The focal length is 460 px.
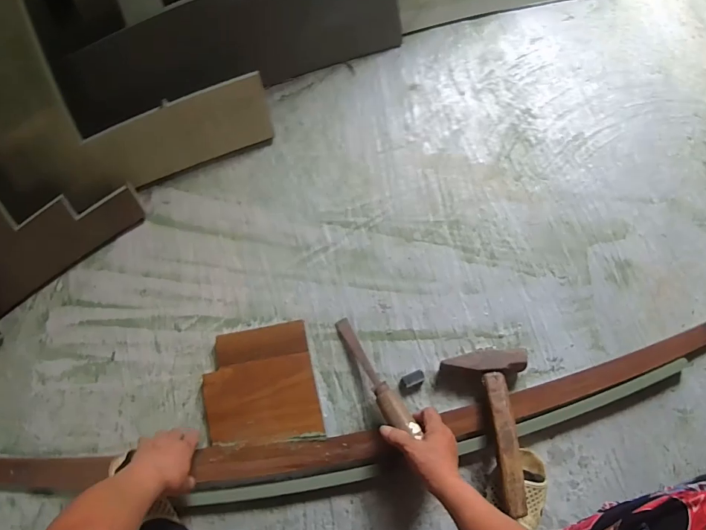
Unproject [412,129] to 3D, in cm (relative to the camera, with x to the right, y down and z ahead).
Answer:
(10.7, -24.5, 79.9)

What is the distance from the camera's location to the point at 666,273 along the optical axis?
682 mm

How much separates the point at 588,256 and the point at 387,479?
19.13 inches

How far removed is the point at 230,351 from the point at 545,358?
0.48m

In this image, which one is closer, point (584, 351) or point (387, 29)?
point (584, 351)

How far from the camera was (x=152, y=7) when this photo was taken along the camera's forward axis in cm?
71.0

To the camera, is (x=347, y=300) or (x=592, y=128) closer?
(x=347, y=300)

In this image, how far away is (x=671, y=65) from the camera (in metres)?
0.88

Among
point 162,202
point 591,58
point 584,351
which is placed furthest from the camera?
point 591,58

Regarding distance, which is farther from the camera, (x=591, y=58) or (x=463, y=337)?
(x=591, y=58)

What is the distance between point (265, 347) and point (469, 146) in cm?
49.0

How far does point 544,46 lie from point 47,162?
1.04 meters

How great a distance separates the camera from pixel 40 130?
2.034ft

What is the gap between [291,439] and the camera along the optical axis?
609 mm

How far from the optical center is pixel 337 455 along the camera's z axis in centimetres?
59.8

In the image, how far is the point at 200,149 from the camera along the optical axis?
0.73m

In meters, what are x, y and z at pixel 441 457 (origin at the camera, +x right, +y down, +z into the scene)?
(0.103, 0.233, 0.511)

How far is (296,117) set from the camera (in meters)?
0.81

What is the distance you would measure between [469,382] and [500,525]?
270 mm

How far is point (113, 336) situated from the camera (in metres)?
0.69

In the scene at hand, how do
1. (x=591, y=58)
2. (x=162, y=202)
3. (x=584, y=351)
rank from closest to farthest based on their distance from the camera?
(x=584, y=351), (x=162, y=202), (x=591, y=58)

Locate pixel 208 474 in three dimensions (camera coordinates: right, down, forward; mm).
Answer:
(-210, 301, 587)

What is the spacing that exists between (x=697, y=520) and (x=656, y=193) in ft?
2.22
